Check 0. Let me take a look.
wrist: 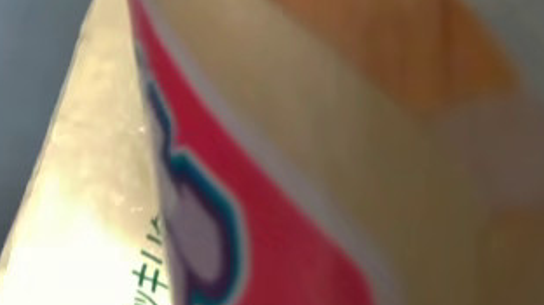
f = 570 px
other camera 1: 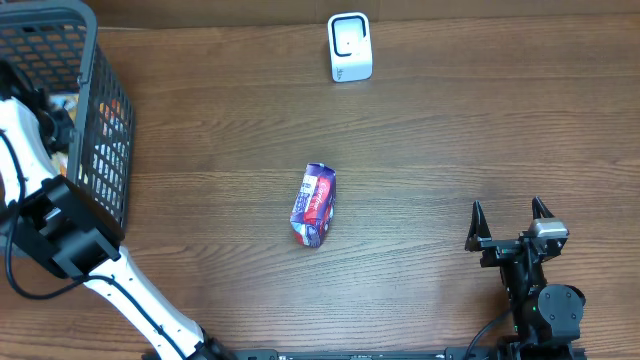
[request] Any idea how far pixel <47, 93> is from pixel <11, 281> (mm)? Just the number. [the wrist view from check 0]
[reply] 59
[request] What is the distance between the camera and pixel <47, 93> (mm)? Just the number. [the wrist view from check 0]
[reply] 154
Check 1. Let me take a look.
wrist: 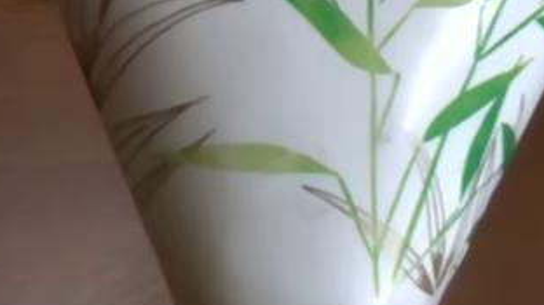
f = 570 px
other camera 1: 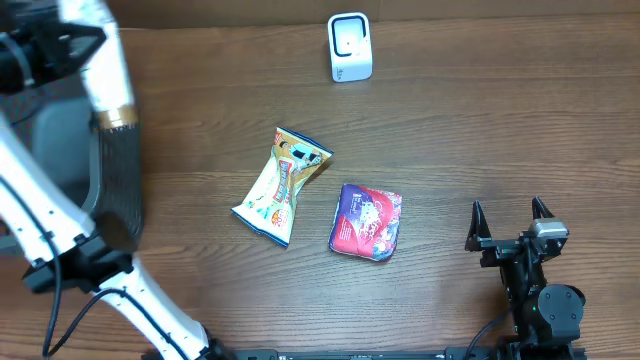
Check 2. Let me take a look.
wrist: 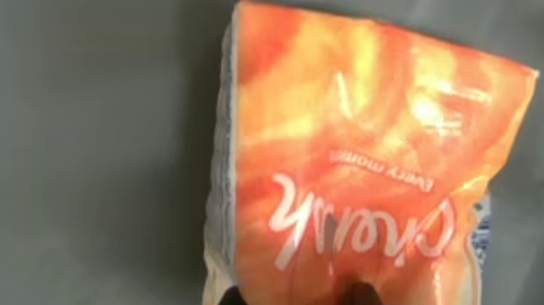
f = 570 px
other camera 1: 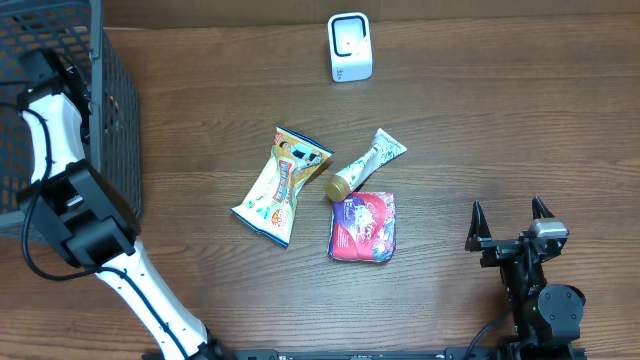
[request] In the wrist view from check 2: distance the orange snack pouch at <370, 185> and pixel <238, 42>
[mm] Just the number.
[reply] 30
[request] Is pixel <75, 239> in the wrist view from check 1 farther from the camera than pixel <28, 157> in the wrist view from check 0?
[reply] yes
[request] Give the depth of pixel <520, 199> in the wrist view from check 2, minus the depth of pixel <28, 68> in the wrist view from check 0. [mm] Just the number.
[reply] -30
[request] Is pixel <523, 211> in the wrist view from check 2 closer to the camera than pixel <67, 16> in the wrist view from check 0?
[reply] yes
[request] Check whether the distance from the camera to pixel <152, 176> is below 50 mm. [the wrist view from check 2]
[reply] no
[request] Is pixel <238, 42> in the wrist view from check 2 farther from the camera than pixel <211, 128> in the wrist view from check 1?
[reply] yes
